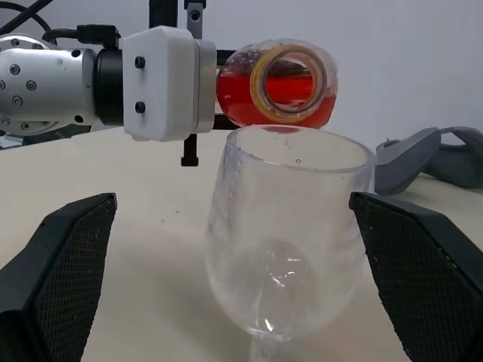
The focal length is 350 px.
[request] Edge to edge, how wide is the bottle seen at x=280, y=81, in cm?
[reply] 3.9 centimetres
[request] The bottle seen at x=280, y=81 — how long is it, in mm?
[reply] 58 millimetres
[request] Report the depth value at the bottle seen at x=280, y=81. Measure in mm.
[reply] 169 millimetres
